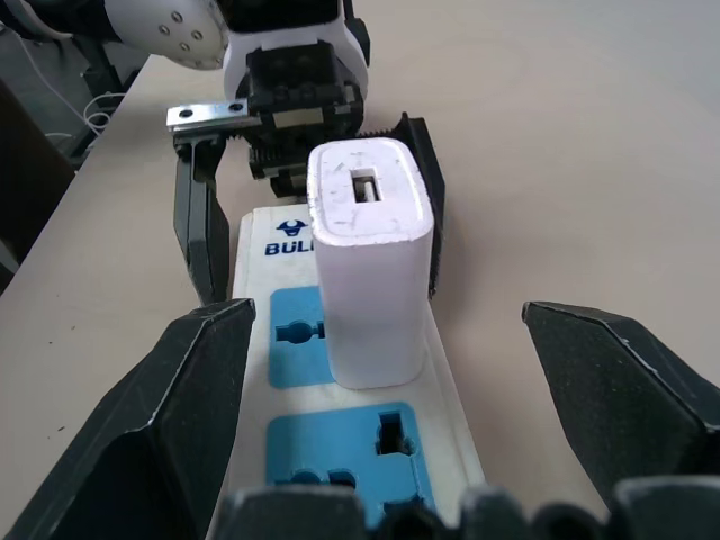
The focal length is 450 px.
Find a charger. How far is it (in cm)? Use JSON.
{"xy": [369, 263], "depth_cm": 9.0}
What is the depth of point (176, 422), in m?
0.061
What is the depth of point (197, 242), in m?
0.158
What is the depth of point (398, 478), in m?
0.095
